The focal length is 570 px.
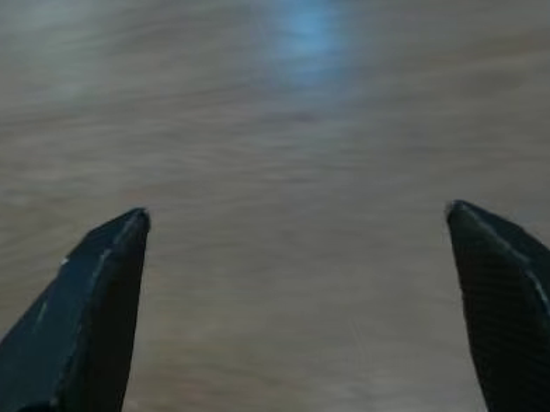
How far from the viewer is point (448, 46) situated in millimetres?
276

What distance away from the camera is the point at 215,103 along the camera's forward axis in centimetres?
27.6

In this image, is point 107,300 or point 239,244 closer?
point 107,300

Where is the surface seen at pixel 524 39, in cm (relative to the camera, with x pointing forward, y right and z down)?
(27.0, 11.9, -8.0)

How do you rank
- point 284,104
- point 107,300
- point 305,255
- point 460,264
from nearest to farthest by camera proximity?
point 107,300
point 460,264
point 305,255
point 284,104

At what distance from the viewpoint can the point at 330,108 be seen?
25.9 cm

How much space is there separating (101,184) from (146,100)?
5.8 cm

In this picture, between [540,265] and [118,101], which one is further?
[118,101]

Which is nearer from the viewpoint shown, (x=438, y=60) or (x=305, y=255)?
(x=305, y=255)

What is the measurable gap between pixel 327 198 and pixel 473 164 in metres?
0.06

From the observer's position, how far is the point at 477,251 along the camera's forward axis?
3.84 inches

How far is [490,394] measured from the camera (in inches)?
3.77

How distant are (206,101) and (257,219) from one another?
8.2cm

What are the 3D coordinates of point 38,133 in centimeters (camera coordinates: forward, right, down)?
(28.5, -12.1, -3.7)

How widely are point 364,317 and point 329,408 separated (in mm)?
32

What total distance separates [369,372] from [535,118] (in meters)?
0.13

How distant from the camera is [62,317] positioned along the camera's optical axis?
0.07 m

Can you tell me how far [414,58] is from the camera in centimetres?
27.4

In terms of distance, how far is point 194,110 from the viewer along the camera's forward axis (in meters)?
0.28

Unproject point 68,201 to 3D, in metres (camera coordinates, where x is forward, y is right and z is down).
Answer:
(0.249, -0.092, -0.002)

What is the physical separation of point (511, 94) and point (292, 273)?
0.13 metres

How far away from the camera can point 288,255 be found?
0.689 feet

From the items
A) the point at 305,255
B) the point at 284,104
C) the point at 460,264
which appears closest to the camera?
the point at 460,264
